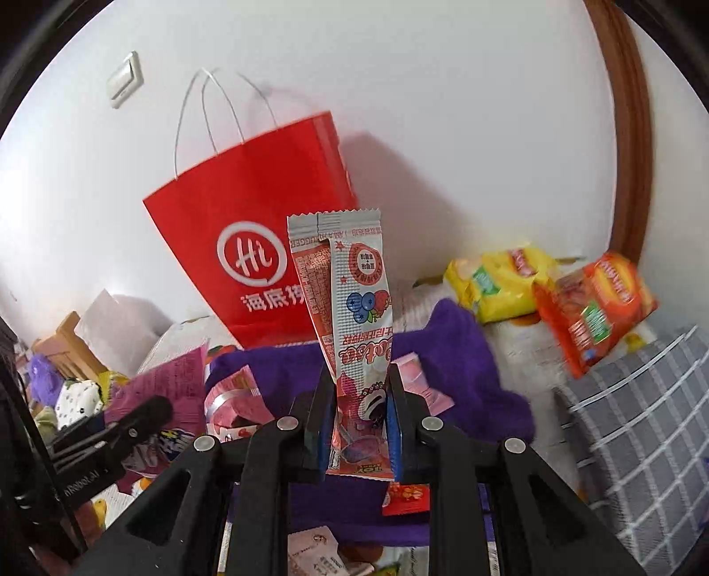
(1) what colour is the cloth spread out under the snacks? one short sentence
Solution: The cloth is purple.
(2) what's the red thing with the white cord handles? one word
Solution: bag
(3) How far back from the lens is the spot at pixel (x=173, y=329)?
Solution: 50.7 cm.
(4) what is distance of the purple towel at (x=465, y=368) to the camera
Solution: 24.7 cm.
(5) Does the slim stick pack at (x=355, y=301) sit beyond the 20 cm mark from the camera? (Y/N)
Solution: N.
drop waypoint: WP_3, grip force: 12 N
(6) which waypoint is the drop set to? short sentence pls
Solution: The drop waypoint is WP_3.
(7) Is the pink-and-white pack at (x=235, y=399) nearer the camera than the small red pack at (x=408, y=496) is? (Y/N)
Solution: N.
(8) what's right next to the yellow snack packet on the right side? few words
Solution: an orange-red snack packet
